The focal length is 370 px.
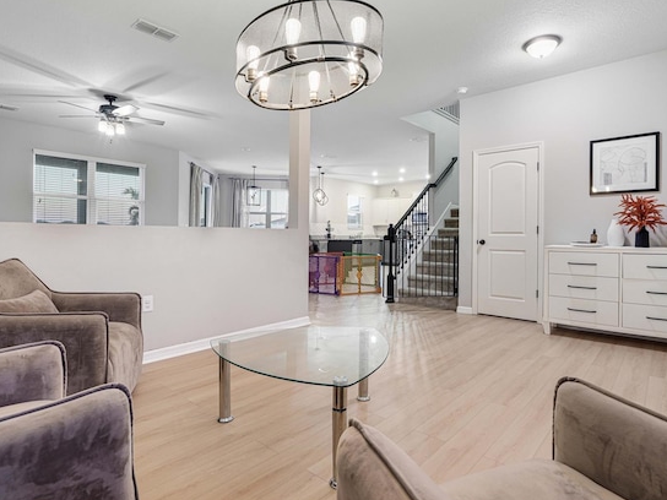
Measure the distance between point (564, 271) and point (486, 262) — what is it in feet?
3.40

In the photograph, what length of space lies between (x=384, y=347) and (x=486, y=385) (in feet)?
2.95

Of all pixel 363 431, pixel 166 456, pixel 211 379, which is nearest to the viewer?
pixel 363 431

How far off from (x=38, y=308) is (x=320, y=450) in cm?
161

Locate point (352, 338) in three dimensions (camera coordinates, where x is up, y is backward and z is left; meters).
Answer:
(-0.54, -2.27, -0.12)

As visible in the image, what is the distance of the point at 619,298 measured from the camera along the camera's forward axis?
3303 mm

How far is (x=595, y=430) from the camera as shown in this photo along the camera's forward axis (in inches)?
32.9

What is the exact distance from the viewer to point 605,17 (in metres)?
2.94

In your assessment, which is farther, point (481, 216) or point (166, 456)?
point (481, 216)

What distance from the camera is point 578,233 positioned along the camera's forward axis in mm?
3919

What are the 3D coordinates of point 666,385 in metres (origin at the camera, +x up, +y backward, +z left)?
(-0.89, -2.37, -2.20)

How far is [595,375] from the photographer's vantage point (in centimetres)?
257

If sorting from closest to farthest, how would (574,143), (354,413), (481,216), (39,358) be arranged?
(39,358), (354,413), (574,143), (481,216)

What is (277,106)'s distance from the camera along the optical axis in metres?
2.32

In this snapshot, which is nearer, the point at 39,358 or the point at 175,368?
the point at 39,358

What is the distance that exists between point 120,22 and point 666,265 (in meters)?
5.16

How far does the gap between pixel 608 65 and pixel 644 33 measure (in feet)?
1.86

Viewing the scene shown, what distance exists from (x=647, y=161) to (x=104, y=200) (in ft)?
28.0

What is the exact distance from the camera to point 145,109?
19.0 feet

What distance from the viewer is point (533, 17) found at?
117 inches

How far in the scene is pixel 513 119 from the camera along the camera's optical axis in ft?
14.3

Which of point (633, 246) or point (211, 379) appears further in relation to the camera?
point (633, 246)

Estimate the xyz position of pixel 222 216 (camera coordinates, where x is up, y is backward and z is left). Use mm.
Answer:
(1026, -11341, 3333)
